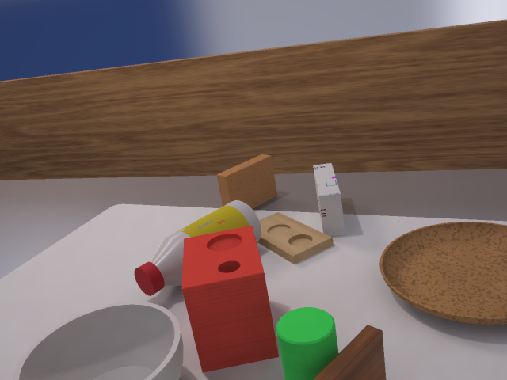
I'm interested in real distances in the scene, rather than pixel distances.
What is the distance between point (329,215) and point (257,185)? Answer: 14.2 centimeters
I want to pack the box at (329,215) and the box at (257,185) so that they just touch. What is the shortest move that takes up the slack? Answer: 6.5 centimeters
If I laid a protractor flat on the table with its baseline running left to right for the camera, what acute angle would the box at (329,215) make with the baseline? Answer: 87 deg
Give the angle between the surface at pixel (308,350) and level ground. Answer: 90 deg
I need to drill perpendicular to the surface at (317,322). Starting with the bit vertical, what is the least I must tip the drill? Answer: 0 deg
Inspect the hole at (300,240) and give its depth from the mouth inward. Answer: 0.5 centimeters
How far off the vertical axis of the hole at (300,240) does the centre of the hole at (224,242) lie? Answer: 13.0 centimeters
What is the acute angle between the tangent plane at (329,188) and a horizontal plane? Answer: 0 deg
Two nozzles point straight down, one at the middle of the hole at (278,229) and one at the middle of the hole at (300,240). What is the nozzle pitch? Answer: 4.0 centimeters
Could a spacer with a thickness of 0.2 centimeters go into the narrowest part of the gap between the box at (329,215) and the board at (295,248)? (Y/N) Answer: Y
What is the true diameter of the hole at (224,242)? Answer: 3.0 centimeters
